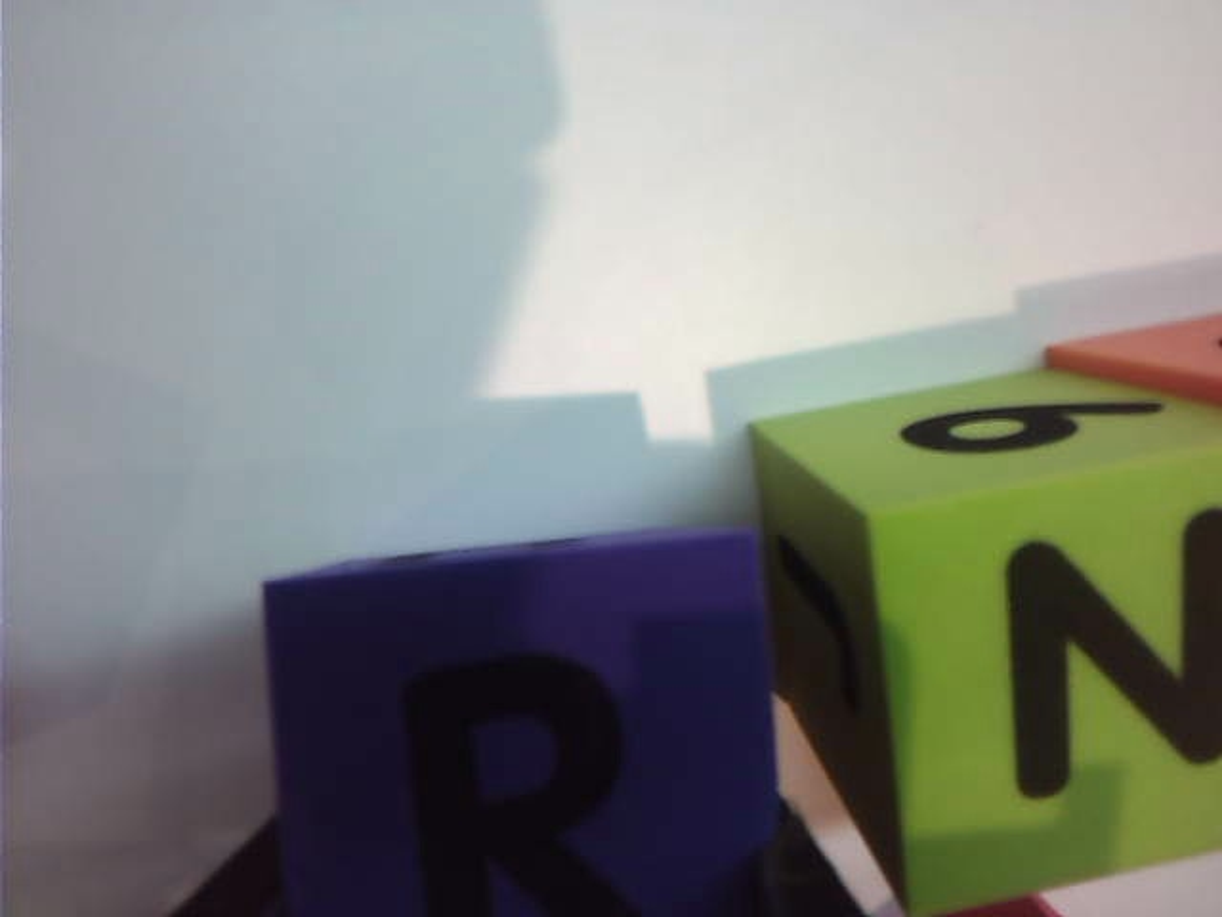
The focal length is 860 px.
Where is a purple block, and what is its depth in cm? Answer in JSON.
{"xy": [526, 726], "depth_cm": 8.5}
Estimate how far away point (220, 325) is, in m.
0.125
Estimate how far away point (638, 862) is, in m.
0.086
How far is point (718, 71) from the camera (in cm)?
12.4
